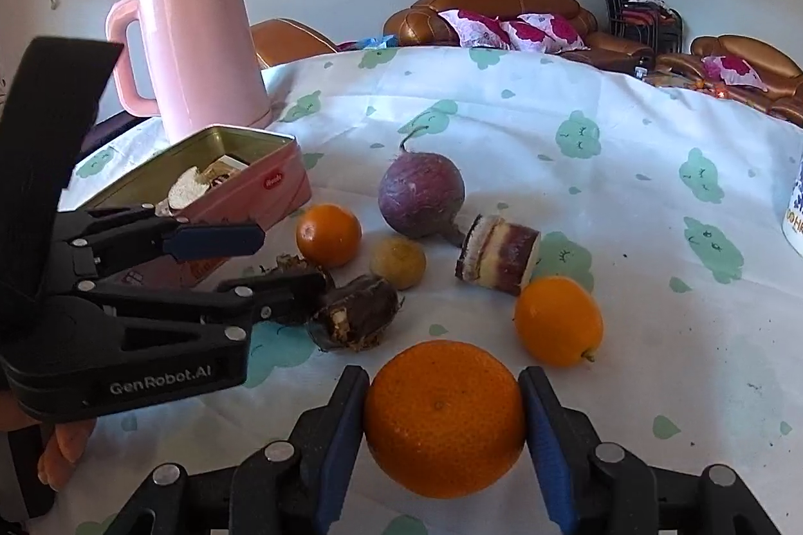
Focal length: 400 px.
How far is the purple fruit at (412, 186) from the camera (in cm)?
22.4
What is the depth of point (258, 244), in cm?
20.3
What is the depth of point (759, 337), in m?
0.16
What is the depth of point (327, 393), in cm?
16.0
